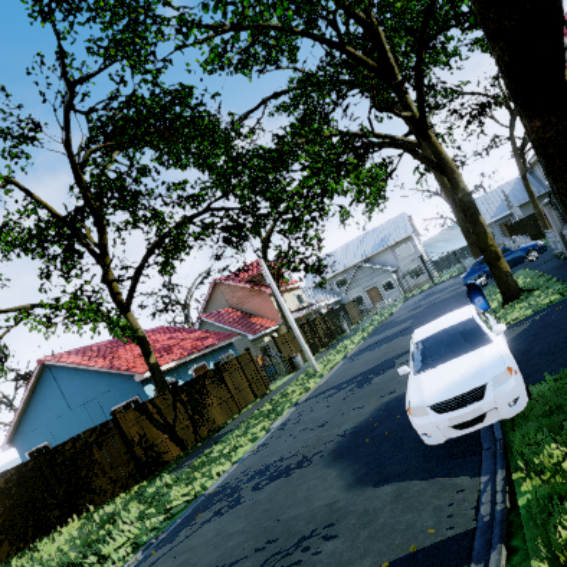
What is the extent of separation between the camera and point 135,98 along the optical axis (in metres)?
15.8

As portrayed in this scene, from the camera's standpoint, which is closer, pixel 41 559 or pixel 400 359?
pixel 41 559

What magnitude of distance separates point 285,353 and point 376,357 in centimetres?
1161

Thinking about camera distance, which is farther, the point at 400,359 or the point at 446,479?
the point at 400,359

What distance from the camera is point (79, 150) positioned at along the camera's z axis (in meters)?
20.5

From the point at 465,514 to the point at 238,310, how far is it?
37845 millimetres

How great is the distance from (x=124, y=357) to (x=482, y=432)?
23434 millimetres

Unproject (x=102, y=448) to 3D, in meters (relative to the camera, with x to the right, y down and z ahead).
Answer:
(-5.92, 5.57, 15.73)

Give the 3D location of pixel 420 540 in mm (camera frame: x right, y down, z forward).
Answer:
(1407, 2636, 4382)

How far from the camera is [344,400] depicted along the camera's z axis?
1299 cm

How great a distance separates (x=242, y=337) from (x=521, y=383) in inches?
1241

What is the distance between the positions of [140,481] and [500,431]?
14.2 m

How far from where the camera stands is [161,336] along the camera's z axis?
3226 cm

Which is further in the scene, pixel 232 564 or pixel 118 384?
pixel 118 384

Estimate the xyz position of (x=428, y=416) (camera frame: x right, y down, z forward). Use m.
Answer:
(2.02, 1.86, 6.07)

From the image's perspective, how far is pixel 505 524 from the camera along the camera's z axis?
154 inches

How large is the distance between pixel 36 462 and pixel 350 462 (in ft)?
38.9

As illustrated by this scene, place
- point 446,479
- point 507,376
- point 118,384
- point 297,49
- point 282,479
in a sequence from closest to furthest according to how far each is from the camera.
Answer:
point 446,479 → point 507,376 → point 282,479 → point 118,384 → point 297,49

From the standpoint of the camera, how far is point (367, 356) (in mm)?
19842

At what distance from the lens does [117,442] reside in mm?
15892

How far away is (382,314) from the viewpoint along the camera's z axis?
140 ft

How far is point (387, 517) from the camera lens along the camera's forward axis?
17.0 ft

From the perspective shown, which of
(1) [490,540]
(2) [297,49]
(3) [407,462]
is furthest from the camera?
(2) [297,49]
